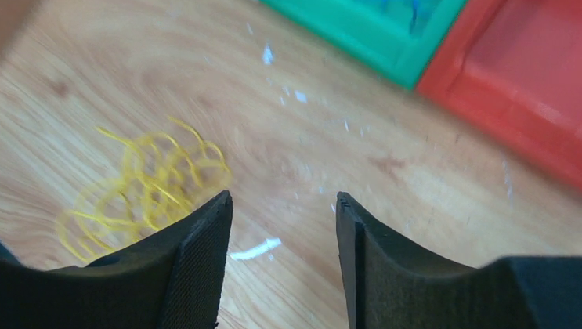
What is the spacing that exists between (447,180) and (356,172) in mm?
55

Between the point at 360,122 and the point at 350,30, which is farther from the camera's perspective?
the point at 360,122

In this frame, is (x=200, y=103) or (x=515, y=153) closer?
(x=515, y=153)

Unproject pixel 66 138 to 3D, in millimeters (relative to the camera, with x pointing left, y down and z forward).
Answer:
(174, -21, 263)

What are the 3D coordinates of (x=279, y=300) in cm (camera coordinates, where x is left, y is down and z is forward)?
(0.7, 8.4, 20.9)

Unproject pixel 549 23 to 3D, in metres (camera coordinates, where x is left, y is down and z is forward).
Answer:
(-0.167, -0.091, 0.209)

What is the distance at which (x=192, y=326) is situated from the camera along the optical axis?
0.300 ft

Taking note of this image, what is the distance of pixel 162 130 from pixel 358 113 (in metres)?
0.142

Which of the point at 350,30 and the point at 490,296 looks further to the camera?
the point at 350,30

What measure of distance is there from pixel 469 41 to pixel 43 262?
308 millimetres

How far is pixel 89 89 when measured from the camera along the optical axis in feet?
0.883

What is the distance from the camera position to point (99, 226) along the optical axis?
24.2 cm

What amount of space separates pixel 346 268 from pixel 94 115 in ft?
0.780

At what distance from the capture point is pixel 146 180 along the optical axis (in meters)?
0.243

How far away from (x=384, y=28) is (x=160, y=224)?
0.190 m

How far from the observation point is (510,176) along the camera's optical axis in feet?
0.651

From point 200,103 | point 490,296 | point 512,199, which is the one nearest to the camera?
point 490,296

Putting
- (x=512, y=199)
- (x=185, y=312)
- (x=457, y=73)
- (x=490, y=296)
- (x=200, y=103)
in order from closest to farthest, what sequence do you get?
1. (x=490, y=296)
2. (x=185, y=312)
3. (x=457, y=73)
4. (x=512, y=199)
5. (x=200, y=103)

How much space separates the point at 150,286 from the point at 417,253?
60 millimetres

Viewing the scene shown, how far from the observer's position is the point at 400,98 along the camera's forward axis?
221mm

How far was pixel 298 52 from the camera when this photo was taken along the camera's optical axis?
24.2 centimetres

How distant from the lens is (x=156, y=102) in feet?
0.837

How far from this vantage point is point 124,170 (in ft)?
0.814
